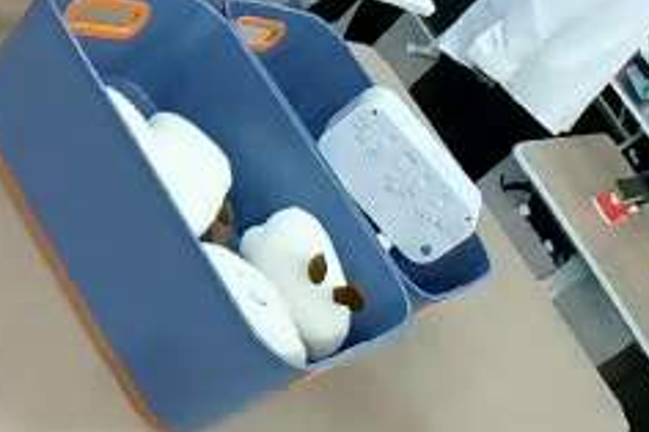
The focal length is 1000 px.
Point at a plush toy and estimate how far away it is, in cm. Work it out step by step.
Position in the image: (287, 249)
Opposite edges: (269, 220), (346, 338)
Apparent size = √((346 − 269)² + (338 − 220)²) = 141 px
Actual size ≈ 8.9 cm
Distance = focal length × actual size / apparent size = 1000 × 8.9 / 141 = 63.1 cm
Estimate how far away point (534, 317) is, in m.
1.145
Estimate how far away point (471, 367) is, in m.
0.922
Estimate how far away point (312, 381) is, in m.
0.693
